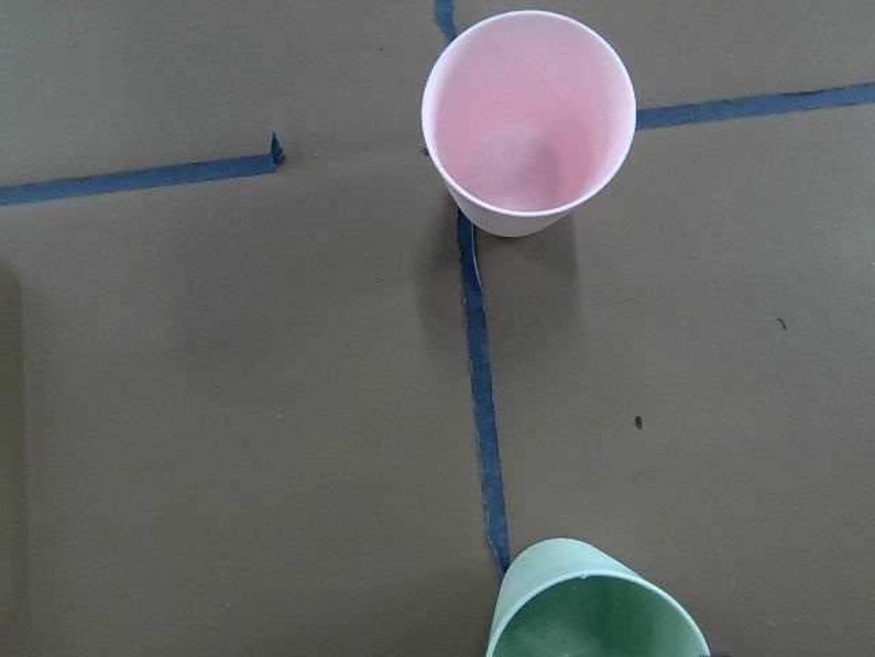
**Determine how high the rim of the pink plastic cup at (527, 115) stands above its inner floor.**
3.2 in.

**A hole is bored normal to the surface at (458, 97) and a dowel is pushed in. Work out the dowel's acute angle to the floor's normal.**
82°.

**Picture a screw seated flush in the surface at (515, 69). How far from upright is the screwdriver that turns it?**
83°.

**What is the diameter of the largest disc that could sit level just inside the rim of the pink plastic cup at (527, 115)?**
2.8 in.

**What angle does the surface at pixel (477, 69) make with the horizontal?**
83°.

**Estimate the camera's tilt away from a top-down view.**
5°.

